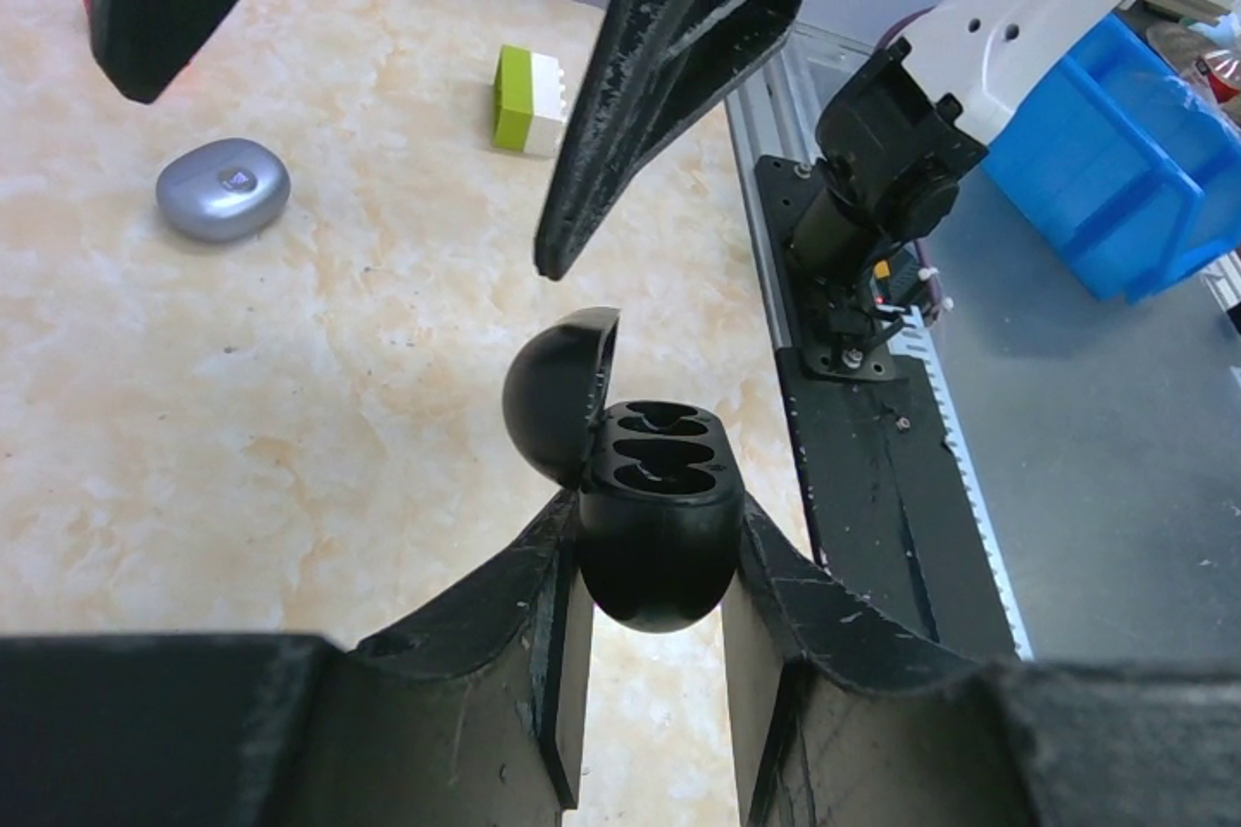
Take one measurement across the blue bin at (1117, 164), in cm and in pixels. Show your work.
Actual size ≈ 18.5 cm
Edge pixels: (1054, 247), (1202, 100)
Apparent size = √((1202 − 1054)² + (247 − 100)²) = 209 px
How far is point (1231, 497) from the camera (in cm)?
56.6
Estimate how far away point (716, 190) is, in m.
0.544
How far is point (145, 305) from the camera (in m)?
0.350
